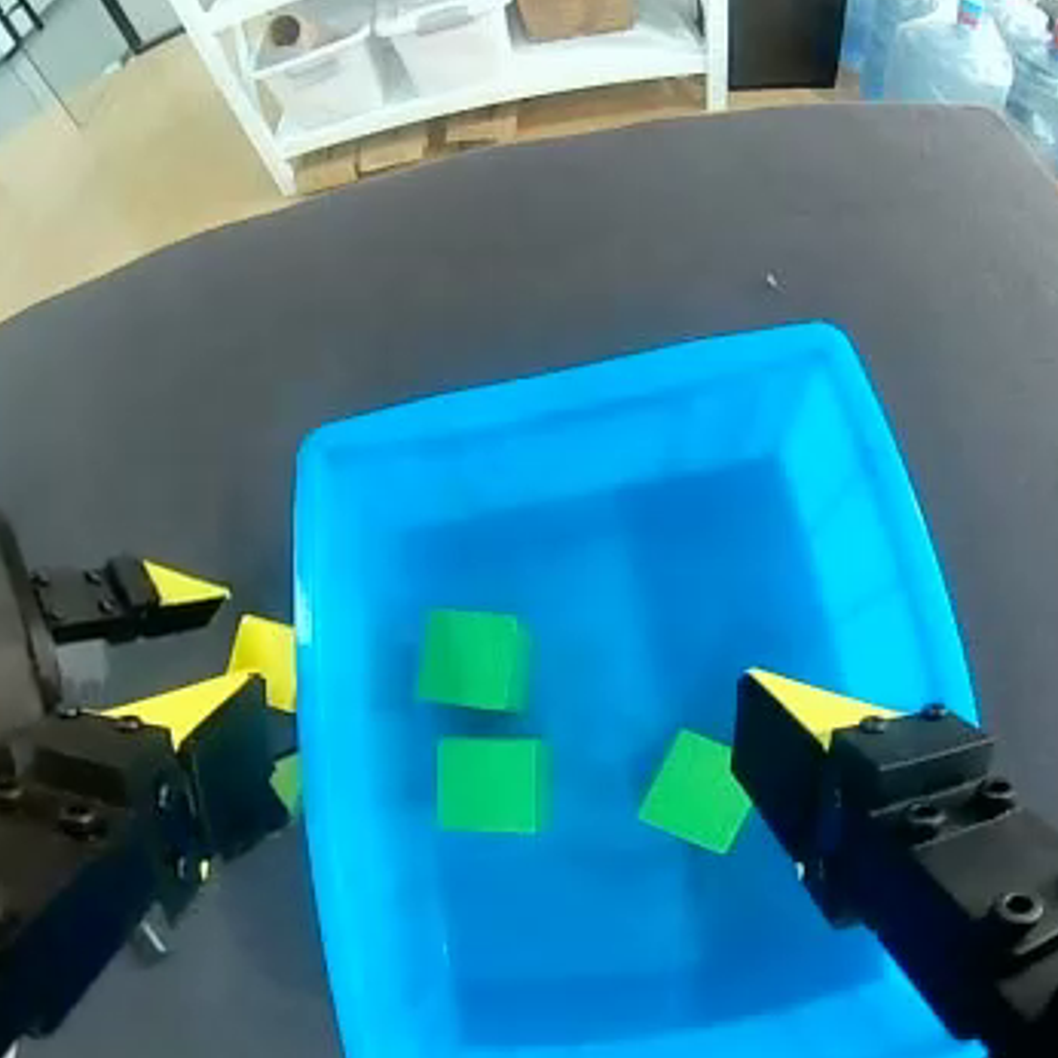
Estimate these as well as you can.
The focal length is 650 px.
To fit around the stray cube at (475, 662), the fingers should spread 1.3 inches.
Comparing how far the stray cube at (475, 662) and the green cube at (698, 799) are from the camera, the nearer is the green cube.
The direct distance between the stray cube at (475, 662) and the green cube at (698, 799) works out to 3.1 inches.
